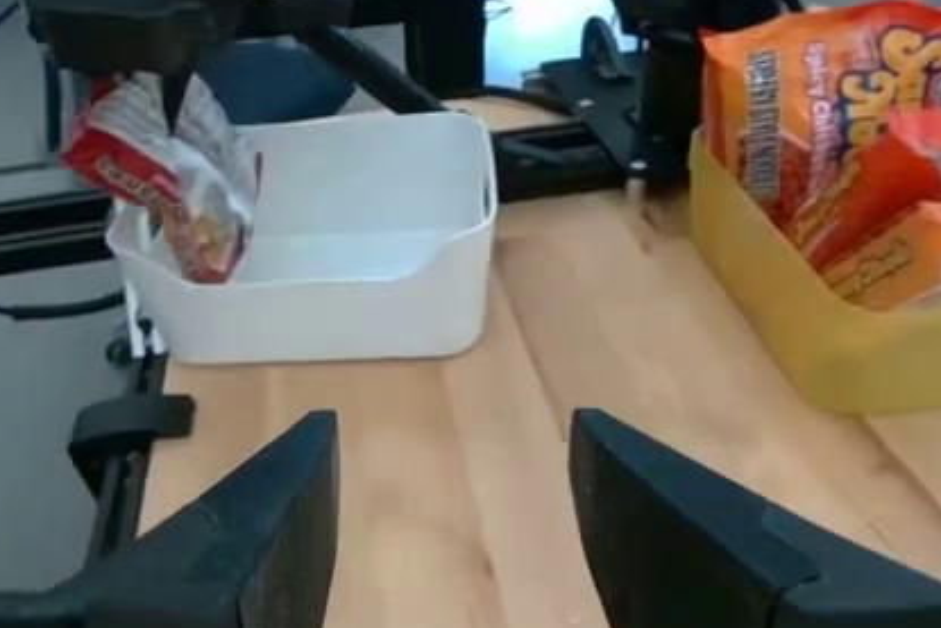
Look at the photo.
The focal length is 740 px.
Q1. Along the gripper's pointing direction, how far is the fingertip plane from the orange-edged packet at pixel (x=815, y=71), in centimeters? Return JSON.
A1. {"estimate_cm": 27.1}

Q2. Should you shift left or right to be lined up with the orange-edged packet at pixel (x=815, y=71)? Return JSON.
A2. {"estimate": "right"}

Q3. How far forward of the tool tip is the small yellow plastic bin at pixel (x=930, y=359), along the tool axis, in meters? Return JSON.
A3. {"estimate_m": 0.184}

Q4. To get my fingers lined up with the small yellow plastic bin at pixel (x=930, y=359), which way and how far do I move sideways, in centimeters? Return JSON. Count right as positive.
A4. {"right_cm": 21.4}

